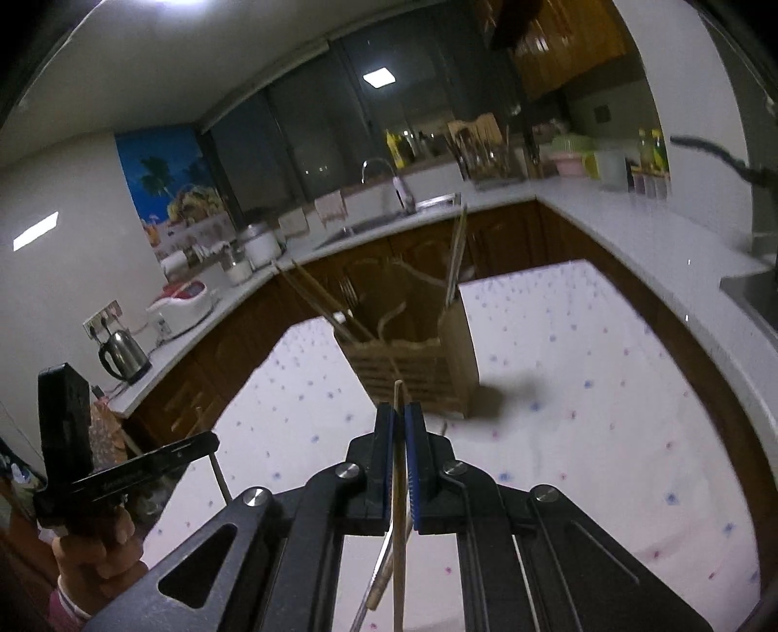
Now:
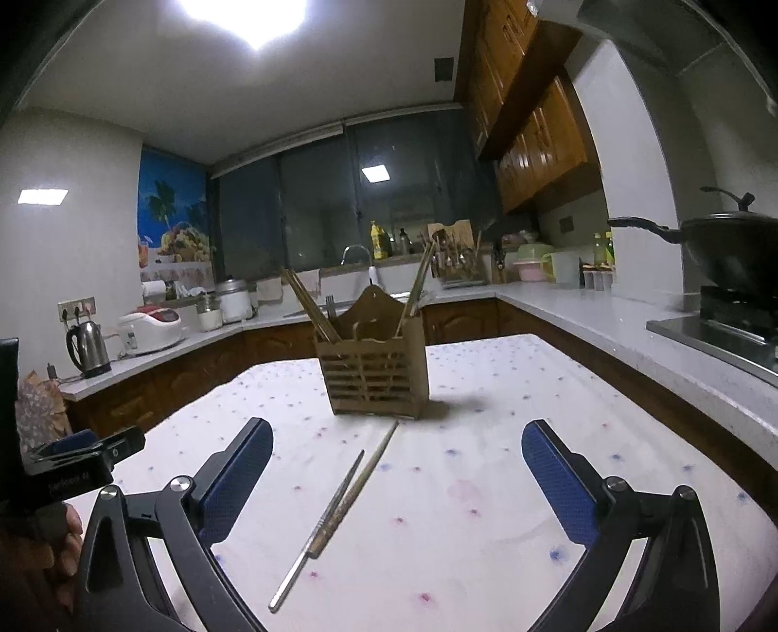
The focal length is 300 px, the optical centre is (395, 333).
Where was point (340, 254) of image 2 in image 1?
[359, 165]
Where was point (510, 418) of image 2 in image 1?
[571, 424]
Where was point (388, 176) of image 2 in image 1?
[392, 77]
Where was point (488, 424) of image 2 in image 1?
[547, 432]
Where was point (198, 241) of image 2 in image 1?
[207, 197]
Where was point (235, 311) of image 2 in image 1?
[262, 255]
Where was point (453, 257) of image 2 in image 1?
[483, 156]
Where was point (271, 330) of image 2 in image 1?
[303, 268]
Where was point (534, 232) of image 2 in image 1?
[565, 121]
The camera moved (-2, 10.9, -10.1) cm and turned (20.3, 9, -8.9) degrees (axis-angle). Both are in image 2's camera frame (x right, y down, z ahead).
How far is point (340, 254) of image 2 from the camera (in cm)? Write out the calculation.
Same point in image 1: (359, 165)
Lens distortion: too large to triangulate
Estimated depth ~ 214.4 cm
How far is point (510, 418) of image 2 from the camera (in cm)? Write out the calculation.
Same point in image 1: (571, 424)
Lens distortion: too large to triangulate
Estimated depth ~ 34.5 cm
